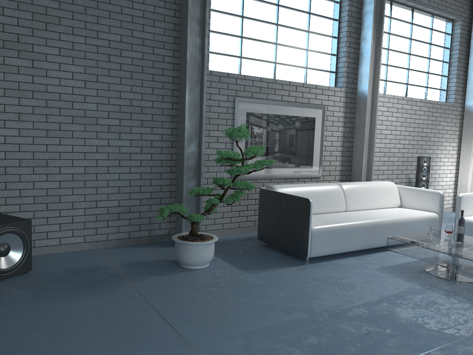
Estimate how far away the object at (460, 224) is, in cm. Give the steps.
Opposite edges: (462, 210), (459, 242)
True size ≈ 31.7 cm
Size in pixels = √((462 - 459)² + (242 - 210)²) = 32 px
Focal length ≈ 410 px
Depth = focal length · true size / size in pixels = 410 · 31.7 / 32 = 406.2 cm
